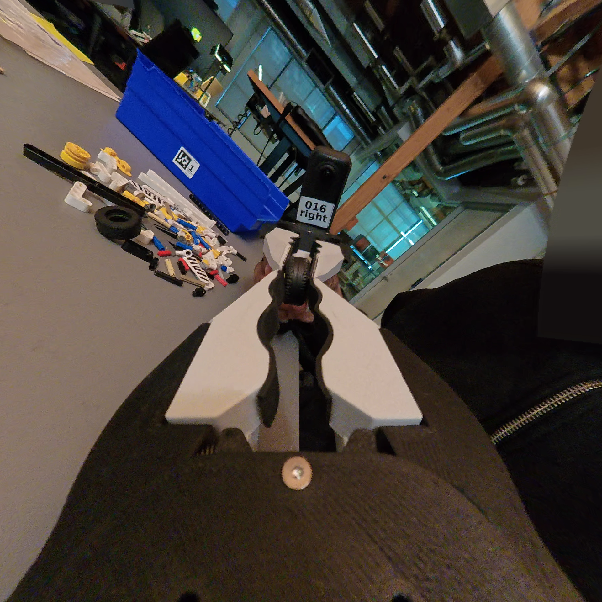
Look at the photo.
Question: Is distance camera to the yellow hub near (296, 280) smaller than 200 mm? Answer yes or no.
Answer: Yes.

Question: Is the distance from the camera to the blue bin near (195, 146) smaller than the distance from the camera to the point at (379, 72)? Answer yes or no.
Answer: Yes.

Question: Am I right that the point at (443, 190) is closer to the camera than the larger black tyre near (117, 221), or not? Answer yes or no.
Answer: No.

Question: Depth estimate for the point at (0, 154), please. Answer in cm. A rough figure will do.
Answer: 18 cm.

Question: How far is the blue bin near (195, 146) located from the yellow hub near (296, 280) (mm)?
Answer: 399 mm.

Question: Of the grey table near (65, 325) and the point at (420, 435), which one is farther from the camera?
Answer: The grey table near (65, 325).

